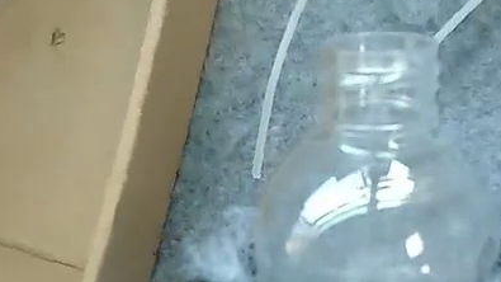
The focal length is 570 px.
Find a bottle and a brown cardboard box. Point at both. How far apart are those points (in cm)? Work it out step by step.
Bottle: at (377, 243), depth ≈ 9.8 cm
Brown cardboard box: at (41, 208), depth ≈ 23.3 cm
Difference in the image plane ≈ 11.8 cm
Depth difference = 23.3 − 9.8 = 13.5 cm
Total distance = √(difference in the image plane² + depth difference²) = √(11.8² + 13.5²) = 17.9 cm
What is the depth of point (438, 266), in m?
0.099
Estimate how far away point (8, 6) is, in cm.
24.1
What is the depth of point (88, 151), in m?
0.229
